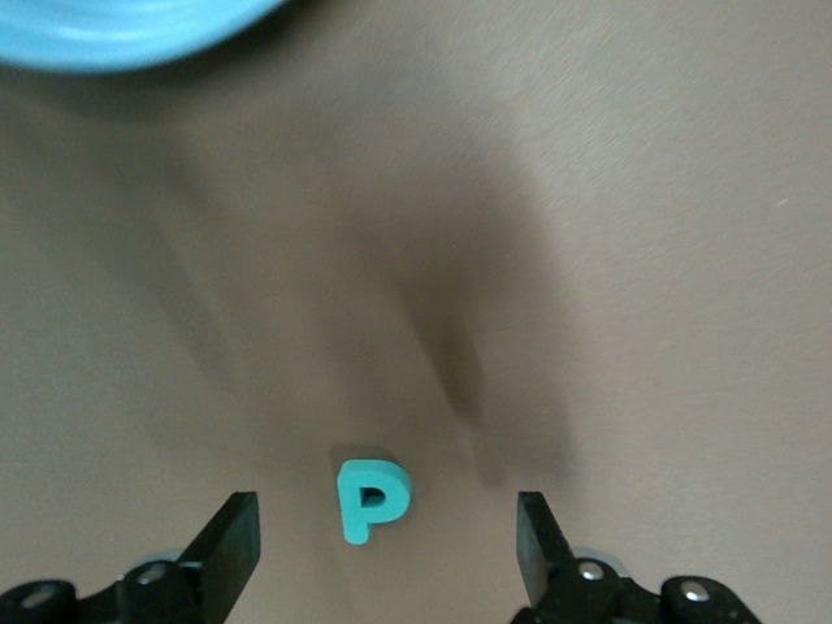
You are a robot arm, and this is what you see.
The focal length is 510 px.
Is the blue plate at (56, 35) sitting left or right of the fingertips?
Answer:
My answer: left.
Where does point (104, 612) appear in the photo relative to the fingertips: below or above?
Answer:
Point (104, 612) appears below the fingertips in the photo.
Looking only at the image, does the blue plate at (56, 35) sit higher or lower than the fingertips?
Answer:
In the image, the blue plate at (56, 35) appears higher than the fingertips.
